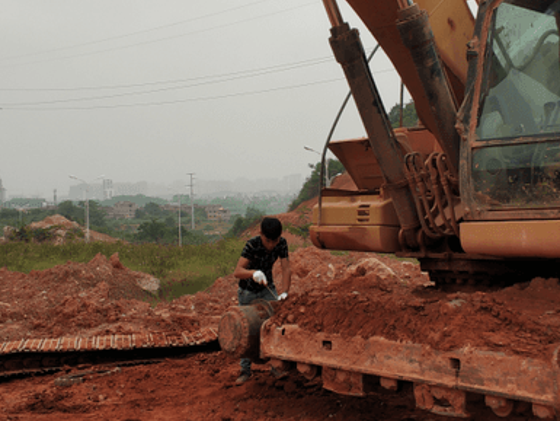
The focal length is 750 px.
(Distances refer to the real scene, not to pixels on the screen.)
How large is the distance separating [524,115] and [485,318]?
1.15m

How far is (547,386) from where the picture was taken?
3.46m

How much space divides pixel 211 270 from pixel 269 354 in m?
10.1

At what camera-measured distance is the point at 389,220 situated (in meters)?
5.15

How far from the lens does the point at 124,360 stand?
22.9ft

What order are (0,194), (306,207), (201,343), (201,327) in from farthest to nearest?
(0,194)
(306,207)
(201,327)
(201,343)

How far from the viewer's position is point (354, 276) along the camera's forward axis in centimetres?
566

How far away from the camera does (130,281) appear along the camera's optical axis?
12729 millimetres

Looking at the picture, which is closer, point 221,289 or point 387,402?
point 387,402

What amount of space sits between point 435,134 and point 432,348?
57.6 inches

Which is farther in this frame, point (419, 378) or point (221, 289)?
point (221, 289)

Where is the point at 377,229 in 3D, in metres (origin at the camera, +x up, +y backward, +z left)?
(-0.13, -5.16, -0.67)

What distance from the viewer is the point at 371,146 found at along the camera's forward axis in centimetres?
518

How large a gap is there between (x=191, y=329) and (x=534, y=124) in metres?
5.70

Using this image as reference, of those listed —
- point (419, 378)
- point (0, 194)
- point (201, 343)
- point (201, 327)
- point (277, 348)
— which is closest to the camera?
point (419, 378)

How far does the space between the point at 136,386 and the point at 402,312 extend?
2731mm

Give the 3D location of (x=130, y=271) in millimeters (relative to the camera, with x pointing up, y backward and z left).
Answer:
(-1049, -13272, 2600)

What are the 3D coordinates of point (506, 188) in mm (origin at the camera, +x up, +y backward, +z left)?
(122, -4122, -1258)

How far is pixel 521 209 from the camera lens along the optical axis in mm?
4046

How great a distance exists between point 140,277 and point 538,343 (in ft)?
33.1

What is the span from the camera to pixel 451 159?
465 centimetres

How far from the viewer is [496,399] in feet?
12.0
